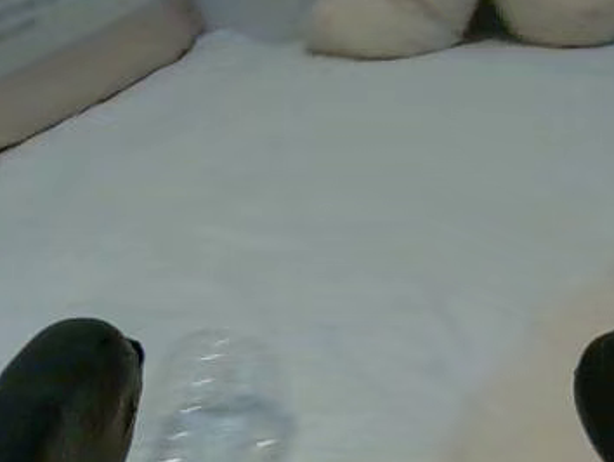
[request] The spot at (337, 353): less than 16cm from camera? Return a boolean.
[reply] False
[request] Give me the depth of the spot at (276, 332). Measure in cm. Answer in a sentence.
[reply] It's roughly 41.5cm from the lens.
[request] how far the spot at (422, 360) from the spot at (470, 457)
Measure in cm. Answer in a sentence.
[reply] My estimate is 7.6cm.
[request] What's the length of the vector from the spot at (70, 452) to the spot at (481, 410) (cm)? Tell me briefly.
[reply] 29.5cm or so.
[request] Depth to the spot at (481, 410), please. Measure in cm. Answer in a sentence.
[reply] That's 33.9cm.
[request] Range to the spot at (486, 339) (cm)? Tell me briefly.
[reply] 39.4cm or so.
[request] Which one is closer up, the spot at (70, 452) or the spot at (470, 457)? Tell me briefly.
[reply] The spot at (70, 452).
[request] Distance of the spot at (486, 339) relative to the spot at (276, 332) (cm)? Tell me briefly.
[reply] Best guess: 12.1cm.
